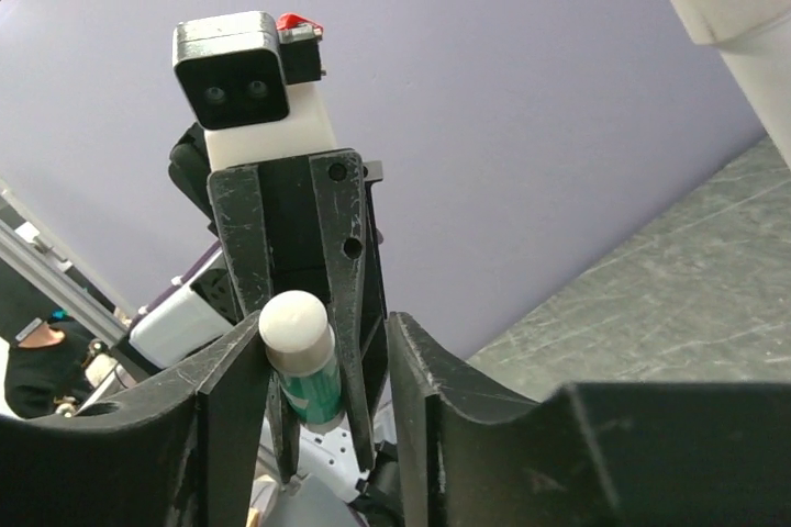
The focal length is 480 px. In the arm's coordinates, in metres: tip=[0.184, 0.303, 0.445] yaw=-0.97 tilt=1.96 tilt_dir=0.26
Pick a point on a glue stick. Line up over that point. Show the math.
Glue stick: at (298, 334)
Where the gripper would land: below the picture
Offset right in the picture ≈ 0.000 m
Offset up in the picture ≈ -0.025 m, ignoring height (the point only appears above the landing spot because of the viewpoint)
Picture right, in the arm's axes = (cos(yaw), sin(yaw)) = (cos(-0.97), sin(-0.97)) = (0.565, -0.825)
Picture up, in the arm's axes = (-sin(yaw), cos(yaw)) = (0.825, 0.565)
Move = offset right × picture right + offset up × picture up = 0.000 × (0.565, -0.825) + (-0.025) × (0.825, 0.565) = (-0.021, -0.014) m
Target = tip + move = (0.184, 0.303) + (-0.021, -0.014) = (0.163, 0.289) m
Length of the move = √((-0.021)² + (-0.014)²) = 0.025 m
Lined up to begin with (within 0.02 m)? 0.025 ≥ 0.02, so no
